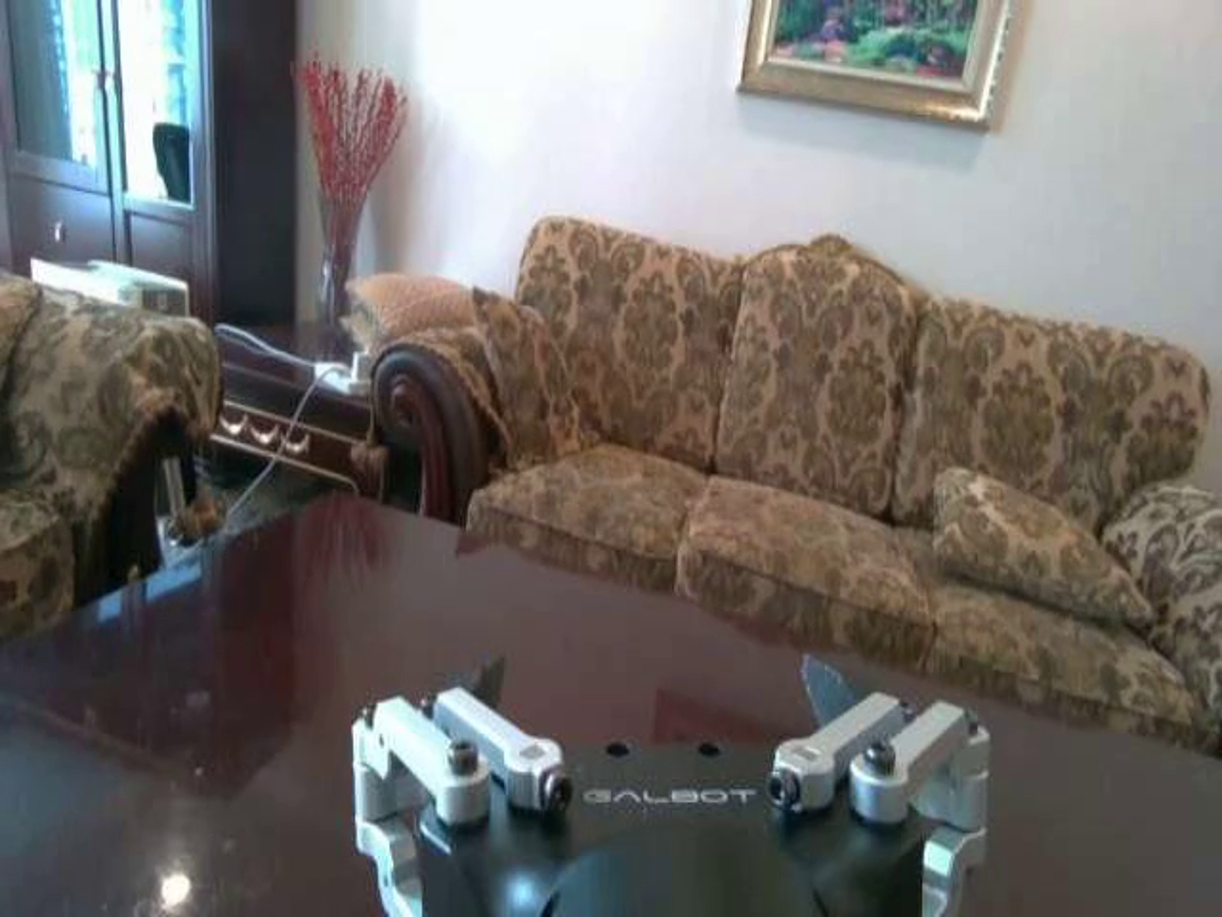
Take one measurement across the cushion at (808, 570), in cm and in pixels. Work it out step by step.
True size ≈ 54.0 cm
Opposite edges: (687, 533), (927, 607)
Size in the image = √((927 − 687)² + (607 − 533)²) = 251 px
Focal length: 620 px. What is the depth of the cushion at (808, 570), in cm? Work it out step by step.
Depth = focal length × true size ÷ size in the image = 620 × 54.0 ÷ 251 = 133.4 cm
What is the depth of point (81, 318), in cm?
121.6
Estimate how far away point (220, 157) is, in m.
2.281
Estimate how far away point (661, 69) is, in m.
2.216
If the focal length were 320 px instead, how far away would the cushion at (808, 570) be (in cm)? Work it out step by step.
Depth = focal length × true size ÷ size in the image = 320 × 54.0 ÷ 251 = 68.8 cm
